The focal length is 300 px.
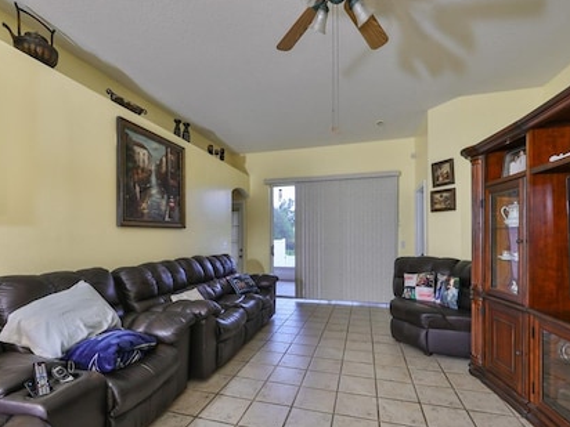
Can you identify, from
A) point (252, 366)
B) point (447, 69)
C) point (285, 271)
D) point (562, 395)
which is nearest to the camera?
point (562, 395)

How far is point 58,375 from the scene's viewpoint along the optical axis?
1400mm

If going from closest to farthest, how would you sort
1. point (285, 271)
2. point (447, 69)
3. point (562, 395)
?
point (562, 395) < point (447, 69) < point (285, 271)

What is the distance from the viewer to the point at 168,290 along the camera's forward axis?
313cm

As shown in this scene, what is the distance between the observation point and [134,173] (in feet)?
10.6

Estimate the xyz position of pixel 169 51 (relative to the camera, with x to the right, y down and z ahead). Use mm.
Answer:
(-1075, -1462, 2882)

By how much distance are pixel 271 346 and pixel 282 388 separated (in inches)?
39.2

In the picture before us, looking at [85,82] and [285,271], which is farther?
[285,271]

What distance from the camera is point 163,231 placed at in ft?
12.3

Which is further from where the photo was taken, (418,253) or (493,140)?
(418,253)

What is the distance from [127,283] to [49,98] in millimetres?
1632

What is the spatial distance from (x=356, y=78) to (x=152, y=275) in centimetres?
301

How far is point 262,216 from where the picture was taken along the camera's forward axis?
6.30 meters

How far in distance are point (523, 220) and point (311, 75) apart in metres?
2.37

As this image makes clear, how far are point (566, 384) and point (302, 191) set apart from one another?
4641mm

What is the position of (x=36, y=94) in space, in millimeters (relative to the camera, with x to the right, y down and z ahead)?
(-1889, -882, 2295)

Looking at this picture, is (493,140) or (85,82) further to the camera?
(85,82)

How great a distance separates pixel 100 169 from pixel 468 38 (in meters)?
3.52

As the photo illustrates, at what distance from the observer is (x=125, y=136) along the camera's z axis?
3118 millimetres

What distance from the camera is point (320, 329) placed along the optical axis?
3.99 metres

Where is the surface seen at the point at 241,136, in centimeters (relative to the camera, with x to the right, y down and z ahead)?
(-78, -130, 538)

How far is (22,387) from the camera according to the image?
130 centimetres

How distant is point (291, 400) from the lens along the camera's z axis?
7.22 feet
